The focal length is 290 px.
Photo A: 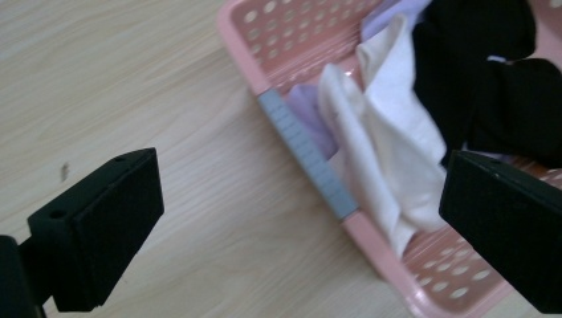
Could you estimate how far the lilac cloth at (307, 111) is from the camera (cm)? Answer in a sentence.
The scene depth at the lilac cloth at (307, 111) is 23.3 centimeters.

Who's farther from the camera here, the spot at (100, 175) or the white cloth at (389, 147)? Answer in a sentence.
Of the spot at (100, 175) and the white cloth at (389, 147), the more distant from the viewpoint is the white cloth at (389, 147).

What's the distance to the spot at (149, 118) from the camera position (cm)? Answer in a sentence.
The image puts the spot at (149, 118) at a depth of 24.4 centimeters.

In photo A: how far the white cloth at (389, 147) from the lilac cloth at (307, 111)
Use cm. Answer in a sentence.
The 3D distance between the white cloth at (389, 147) and the lilac cloth at (307, 111) comes to 7.0 centimeters.

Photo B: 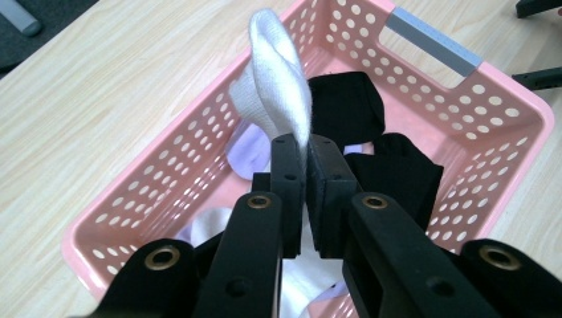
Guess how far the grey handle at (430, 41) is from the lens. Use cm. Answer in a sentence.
The camera sees the grey handle at (430, 41) at a depth of 22.7 centimeters.

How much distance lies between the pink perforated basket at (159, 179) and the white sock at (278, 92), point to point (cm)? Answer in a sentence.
The distance separating the pink perforated basket at (159, 179) and the white sock at (278, 92) is roughly 15.6 centimeters.

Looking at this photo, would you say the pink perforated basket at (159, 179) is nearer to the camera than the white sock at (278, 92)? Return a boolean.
False

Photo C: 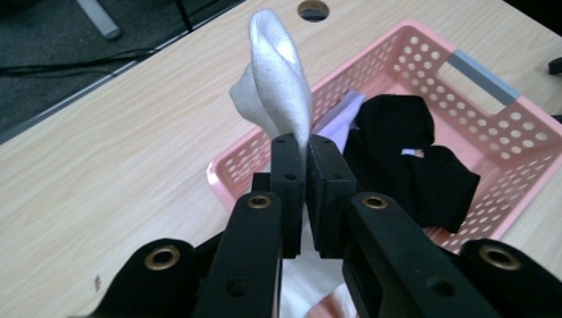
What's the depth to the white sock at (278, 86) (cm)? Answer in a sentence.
In camera coordinates, the white sock at (278, 86) has a depth of 11.3 centimeters.

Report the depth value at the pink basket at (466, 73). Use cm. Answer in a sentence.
The z-distance from the camera to the pink basket at (466, 73) is 31.5 centimeters.

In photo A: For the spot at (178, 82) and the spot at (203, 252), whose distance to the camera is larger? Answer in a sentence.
Between the spot at (178, 82) and the spot at (203, 252), the one lying at greater depth is the spot at (178, 82).

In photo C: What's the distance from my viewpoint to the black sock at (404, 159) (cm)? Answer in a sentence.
The camera is separated from the black sock at (404, 159) by 32.9 centimeters.

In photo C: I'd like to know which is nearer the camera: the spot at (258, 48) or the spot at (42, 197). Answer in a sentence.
Looking at the spot at (258, 48) and the spot at (42, 197), what sits nearer the lens is the spot at (258, 48).

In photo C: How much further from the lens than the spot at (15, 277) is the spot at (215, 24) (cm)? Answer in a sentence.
Relative to the spot at (15, 277), the spot at (215, 24) is further back by 13.5 centimeters.

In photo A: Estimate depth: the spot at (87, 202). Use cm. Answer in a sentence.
The spot at (87, 202) has a depth from the camera of 6.0 centimeters.

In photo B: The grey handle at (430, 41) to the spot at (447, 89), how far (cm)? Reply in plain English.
Straight-line distance, the grey handle at (430, 41) to the spot at (447, 89): 4.7 centimeters.

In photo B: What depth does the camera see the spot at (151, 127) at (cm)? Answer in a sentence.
Seen from the camera, the spot at (151, 127) lies at a depth of 29.3 centimeters.

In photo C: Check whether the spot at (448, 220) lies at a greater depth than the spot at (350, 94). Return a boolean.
False

